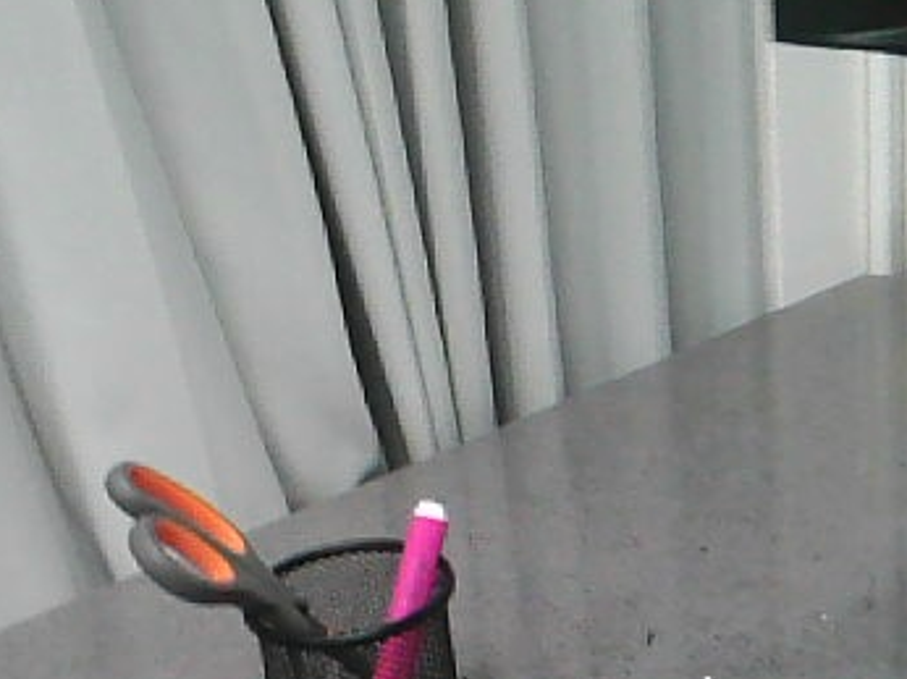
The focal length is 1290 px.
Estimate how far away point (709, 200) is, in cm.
105.5
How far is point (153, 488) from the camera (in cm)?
52.0
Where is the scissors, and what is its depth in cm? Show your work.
Location: (192, 549)
Endpoints: (112, 469), (272, 628)
Span in pixels = √((272 - 112)² + (628 - 469)²) = 226 px
Physical span ≈ 9.1 cm
Depth = focal length × physical span / span in pixels = 1290 × 9.1 / 226 = 51.9 cm
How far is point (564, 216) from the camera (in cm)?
99.2
